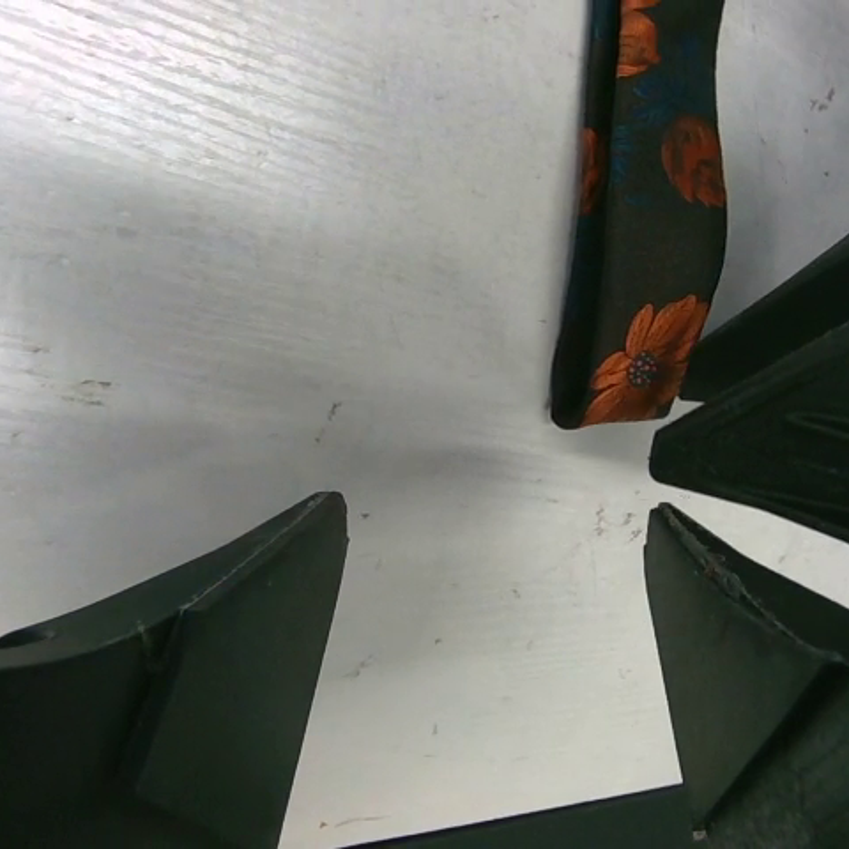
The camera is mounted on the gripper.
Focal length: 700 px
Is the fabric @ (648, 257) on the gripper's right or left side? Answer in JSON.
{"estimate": "right"}
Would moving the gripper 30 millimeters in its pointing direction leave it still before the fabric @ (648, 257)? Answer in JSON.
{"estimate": true}
